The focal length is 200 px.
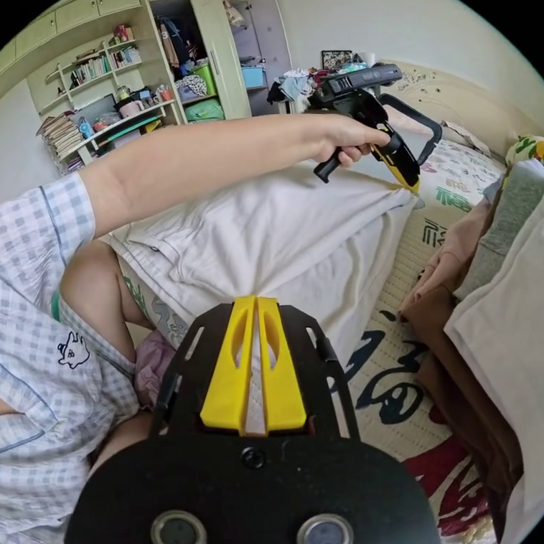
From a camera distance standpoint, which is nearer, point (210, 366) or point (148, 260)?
point (210, 366)

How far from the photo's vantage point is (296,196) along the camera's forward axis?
1.011 ft

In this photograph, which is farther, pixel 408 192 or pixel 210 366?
pixel 408 192

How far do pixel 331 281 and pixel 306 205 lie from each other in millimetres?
144

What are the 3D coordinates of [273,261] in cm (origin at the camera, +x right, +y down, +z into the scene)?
(0.1, -1.1, 21.2)

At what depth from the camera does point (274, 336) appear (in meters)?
0.09

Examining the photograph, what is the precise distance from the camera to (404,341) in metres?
0.16

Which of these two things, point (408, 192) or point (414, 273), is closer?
point (414, 273)

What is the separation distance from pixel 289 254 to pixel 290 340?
0.14 meters

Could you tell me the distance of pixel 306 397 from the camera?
0.06 m

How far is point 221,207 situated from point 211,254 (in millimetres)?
104

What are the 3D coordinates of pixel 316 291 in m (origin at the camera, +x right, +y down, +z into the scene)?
(0.042, 0.018, 0.188)

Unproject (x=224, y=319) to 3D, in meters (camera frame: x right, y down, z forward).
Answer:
(-0.023, 0.023, 0.095)

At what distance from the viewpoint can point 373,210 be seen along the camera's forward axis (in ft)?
0.91

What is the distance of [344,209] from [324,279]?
143 millimetres

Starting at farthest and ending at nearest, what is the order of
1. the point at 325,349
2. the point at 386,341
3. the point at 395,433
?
the point at 386,341
the point at 395,433
the point at 325,349

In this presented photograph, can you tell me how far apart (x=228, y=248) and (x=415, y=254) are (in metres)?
0.23

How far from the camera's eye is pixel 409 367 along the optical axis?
0.460ft

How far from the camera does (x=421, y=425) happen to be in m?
0.10

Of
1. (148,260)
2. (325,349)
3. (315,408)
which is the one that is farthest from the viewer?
(148,260)

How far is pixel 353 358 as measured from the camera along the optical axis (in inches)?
6.13

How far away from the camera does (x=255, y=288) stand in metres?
0.19

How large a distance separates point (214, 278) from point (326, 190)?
23.4 centimetres
